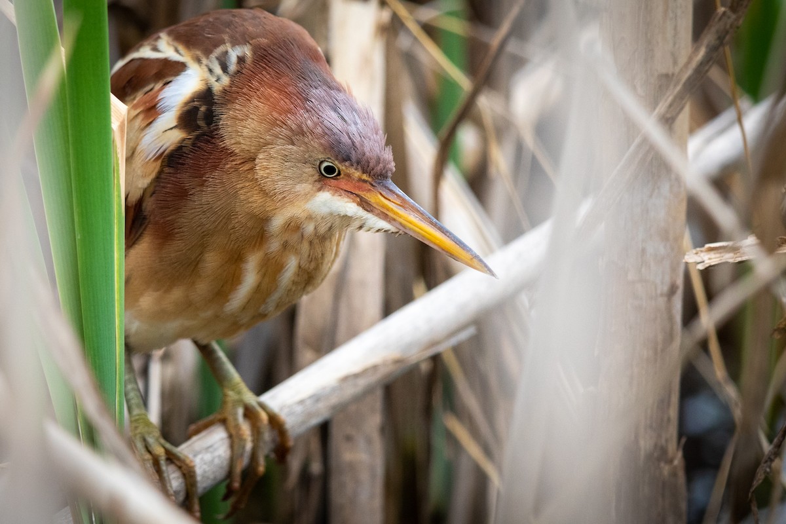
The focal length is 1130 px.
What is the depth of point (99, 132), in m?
0.26
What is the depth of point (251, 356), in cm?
47.6
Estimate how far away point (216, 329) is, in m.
0.36
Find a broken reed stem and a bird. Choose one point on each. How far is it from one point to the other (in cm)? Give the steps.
Broken reed stem: at (380, 354), depth ~ 37.1 cm
Bird: at (240, 205), depth ~ 32.7 cm
Difference in the image plane ~ 6.1 cm
Depth difference = 37.1 - 32.7 = 4.4 cm
Total distance = sqrt(difference in the image plane**2 + depth difference**2) = sqrt(6.1**2 + 4.4**2) = 7.5 cm
